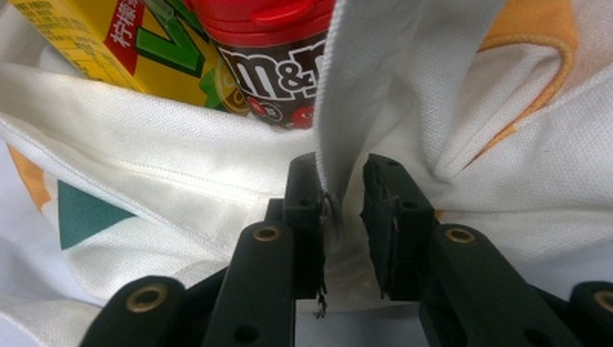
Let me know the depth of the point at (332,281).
I'd estimate 9.5cm.
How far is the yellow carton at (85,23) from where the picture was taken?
I'd estimate 10.4cm.
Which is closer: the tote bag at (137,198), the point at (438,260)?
The nearer one is the point at (438,260).
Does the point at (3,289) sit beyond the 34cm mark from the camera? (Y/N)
N
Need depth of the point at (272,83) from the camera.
Its depth is about 10.8cm.
